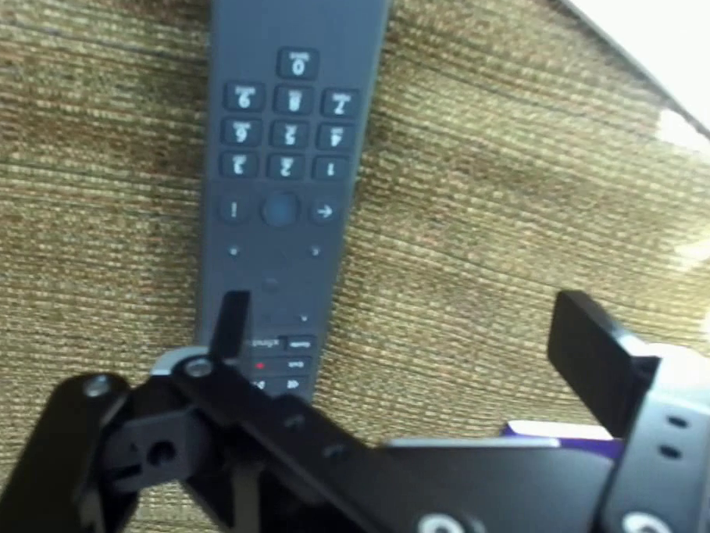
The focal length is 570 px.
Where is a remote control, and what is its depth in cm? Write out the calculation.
Pixel: (287, 150)
Edge pixels: (205, 177), (354, 185)
Span in the image = √((354 − 205)² + (185 − 177)²) = 149 px
Actual span ≈ 4.4 cm
Depth = focal length × actual span ÷ span in the image = 570 × 4.4 ÷ 149 = 16.8 cm
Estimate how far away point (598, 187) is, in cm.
20.6
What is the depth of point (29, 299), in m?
0.19
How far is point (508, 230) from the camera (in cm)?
20.8
